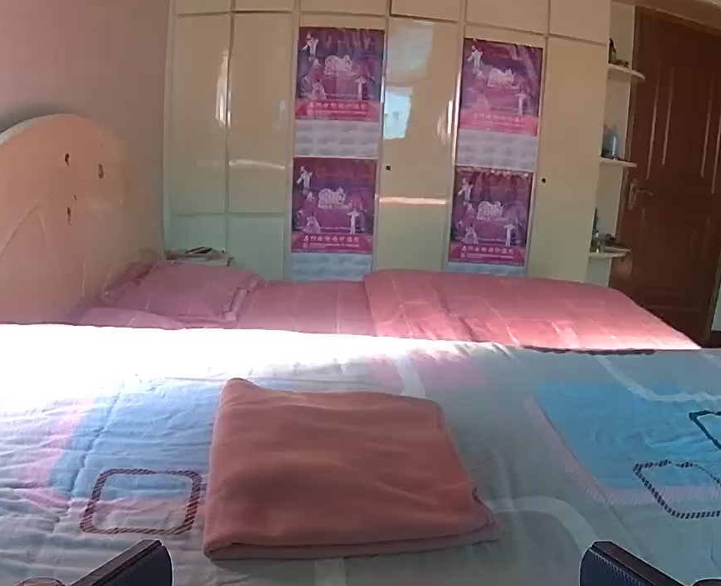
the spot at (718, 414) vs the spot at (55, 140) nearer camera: the spot at (718, 414)
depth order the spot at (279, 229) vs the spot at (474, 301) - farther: the spot at (279, 229)
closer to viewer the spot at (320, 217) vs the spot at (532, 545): the spot at (532, 545)
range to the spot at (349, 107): 2.76 m
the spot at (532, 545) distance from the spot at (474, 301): 1.57 m
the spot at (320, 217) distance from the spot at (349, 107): 0.53 m
